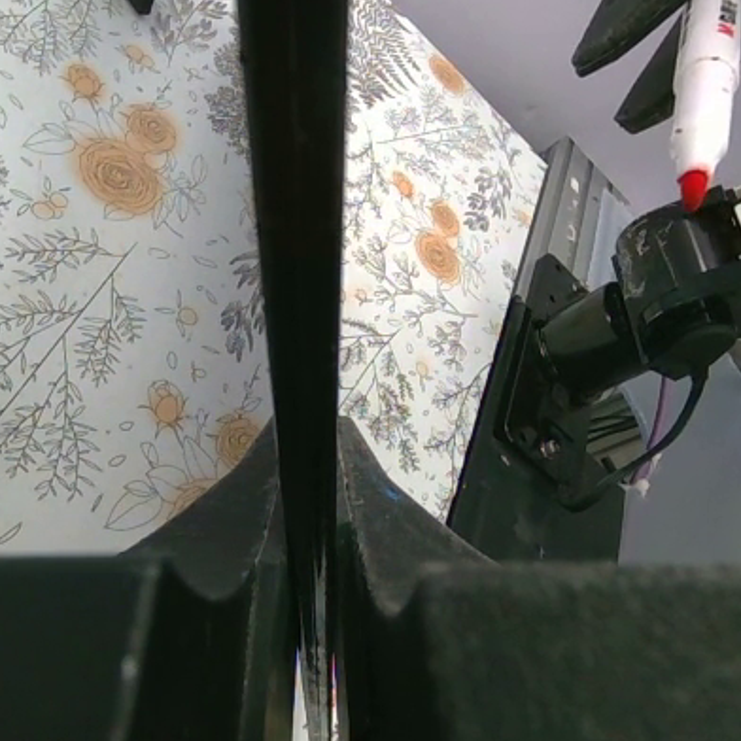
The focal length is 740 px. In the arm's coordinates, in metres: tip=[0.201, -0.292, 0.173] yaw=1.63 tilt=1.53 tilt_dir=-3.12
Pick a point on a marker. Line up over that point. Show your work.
Marker: pixel (711, 25)
Going straight down, the gripper lands at: (51, 612)
Error right in the picture ≈ 0.021 m
Error up in the picture ≈ 0.045 m
Picture right, in the arm's axes = (cos(yaw), sin(yaw)) = (cos(1.63), sin(1.63)) = (-0.059, 0.998)
Picture up, in the arm's axes = (-sin(yaw), cos(yaw)) = (-0.998, -0.059)
Move = error right × picture right + error up × picture up = 0.021 × (-0.059, 0.998) + 0.045 × (-0.998, -0.059) = (-0.046, 0.018) m
Target = tip + move = (0.201, -0.292) + (-0.046, 0.018) = (0.155, -0.274) m
Length of the move = √((-0.046)² + 0.018²) = 0.049 m
Already lined up (within 0.02 m)? 0.049 ≥ 0.02, so no
